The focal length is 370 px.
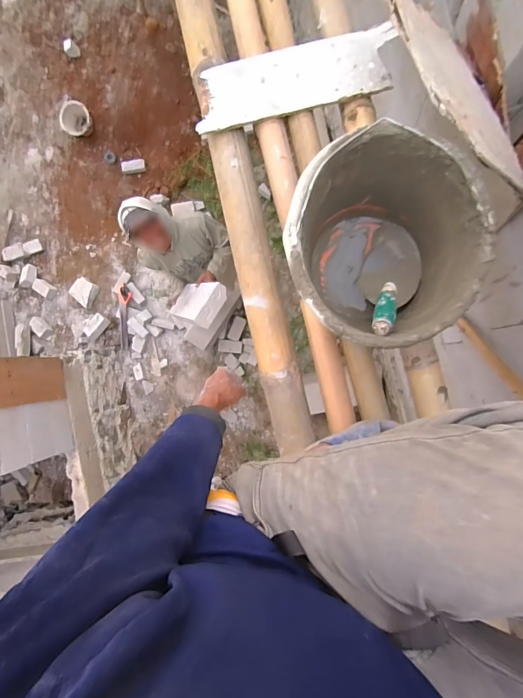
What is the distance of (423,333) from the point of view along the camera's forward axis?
0.476m

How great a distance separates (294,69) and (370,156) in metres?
0.305

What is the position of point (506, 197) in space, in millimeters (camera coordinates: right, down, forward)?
(451, -279, 686)

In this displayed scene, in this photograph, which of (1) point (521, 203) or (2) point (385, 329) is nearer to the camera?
(2) point (385, 329)

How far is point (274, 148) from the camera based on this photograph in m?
0.699

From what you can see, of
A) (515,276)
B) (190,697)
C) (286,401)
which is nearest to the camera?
(190,697)

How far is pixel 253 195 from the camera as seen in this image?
0.710 meters

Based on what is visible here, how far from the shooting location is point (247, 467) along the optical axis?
50.1 cm

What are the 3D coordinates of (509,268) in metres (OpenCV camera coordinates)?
(0.518, -0.169, 0.778)

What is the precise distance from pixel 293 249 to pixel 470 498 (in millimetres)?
340

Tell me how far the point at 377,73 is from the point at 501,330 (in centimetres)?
61.2

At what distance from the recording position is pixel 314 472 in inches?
15.53

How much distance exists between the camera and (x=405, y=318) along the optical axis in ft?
1.854

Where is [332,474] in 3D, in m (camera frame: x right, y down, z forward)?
(0.071, 0.125, 0.373)

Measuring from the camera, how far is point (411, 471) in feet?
1.019

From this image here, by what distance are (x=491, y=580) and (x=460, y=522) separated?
0.040m

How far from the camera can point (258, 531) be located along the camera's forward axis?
413mm

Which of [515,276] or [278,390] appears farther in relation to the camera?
[515,276]

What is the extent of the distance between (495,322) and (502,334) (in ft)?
0.104

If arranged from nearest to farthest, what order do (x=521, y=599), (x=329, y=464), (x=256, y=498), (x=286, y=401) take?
(x=521, y=599) < (x=329, y=464) < (x=256, y=498) < (x=286, y=401)

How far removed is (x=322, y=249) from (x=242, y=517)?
0.459 m

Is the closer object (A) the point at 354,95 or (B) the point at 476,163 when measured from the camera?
(B) the point at 476,163

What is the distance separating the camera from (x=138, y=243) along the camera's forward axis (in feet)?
5.527
